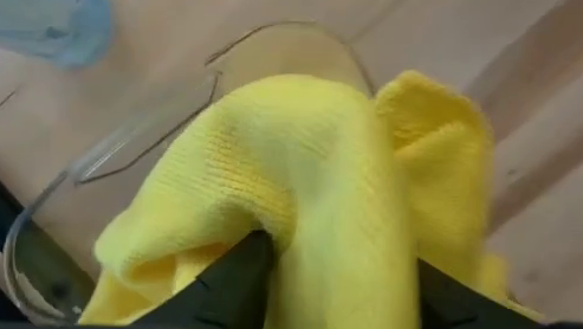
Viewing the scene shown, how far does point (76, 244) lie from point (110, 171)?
58mm

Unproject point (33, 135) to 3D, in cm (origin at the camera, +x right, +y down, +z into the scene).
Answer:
(-17.6, -2.0, 25.7)

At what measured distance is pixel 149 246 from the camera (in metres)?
0.11

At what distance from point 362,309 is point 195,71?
212 millimetres

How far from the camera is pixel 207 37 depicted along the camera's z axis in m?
0.25

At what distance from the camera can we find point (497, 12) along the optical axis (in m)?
0.24

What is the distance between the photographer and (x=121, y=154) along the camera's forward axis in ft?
0.84

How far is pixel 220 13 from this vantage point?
0.25 m

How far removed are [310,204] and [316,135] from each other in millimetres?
17

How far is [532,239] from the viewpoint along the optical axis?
0.821ft

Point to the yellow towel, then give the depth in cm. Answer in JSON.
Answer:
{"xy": [342, 263], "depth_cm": 8.0}

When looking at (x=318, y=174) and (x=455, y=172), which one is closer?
(x=318, y=174)

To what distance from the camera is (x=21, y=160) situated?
25.8 centimetres

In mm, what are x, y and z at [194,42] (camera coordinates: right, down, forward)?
(-63, -79, 251)

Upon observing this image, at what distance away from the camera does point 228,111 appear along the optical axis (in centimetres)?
10.4

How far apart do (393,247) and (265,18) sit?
0.21m

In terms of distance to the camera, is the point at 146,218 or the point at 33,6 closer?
the point at 146,218

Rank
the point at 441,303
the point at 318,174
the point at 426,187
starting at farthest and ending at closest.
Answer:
the point at 426,187
the point at 318,174
the point at 441,303
